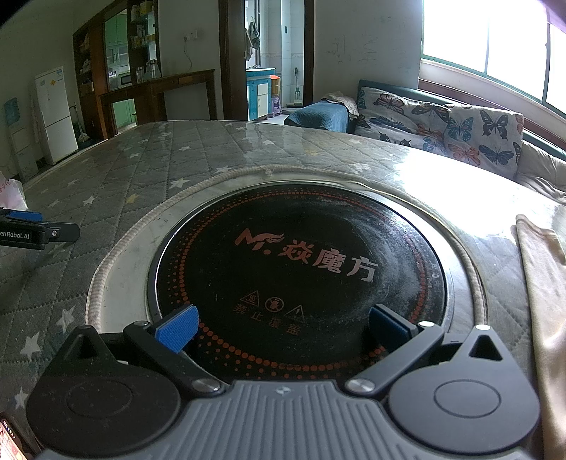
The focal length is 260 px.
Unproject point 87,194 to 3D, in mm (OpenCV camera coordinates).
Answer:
(-279, -77, 294)

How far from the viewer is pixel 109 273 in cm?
18.3

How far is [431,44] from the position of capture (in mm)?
1571

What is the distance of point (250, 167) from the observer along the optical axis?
322 millimetres

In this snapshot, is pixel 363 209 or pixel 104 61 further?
pixel 104 61

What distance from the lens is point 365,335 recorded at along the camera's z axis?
0.490 ft

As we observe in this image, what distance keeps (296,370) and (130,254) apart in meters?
0.169

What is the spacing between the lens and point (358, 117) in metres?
1.418

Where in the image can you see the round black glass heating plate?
(300, 269)

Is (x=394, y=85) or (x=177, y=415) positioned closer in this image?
(x=177, y=415)

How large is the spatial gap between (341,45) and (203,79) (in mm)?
1252

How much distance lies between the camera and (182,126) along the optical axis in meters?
0.532

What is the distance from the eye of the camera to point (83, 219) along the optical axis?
24.3cm

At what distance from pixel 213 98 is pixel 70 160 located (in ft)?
6.724

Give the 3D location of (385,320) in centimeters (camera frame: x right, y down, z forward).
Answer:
(5.2, 3.7, 12.5)

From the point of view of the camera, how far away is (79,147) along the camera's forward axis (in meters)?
2.982

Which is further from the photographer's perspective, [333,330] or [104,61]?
[104,61]

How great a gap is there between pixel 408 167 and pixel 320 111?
38.91 inches
